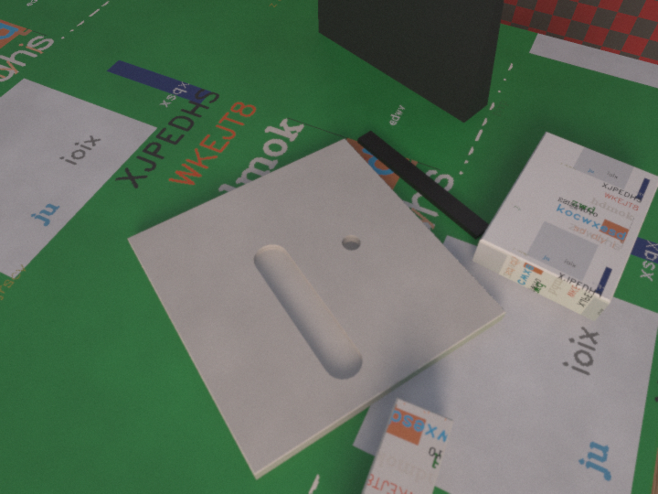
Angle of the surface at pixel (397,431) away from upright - 90°
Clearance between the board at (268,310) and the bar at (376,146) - 1 centimeter
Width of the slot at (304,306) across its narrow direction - 2 centimeters
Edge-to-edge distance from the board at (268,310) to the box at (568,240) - 1 centimeter
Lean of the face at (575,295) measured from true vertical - 0°
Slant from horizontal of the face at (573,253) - 0°
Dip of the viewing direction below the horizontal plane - 55°
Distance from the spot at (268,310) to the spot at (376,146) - 13 centimeters
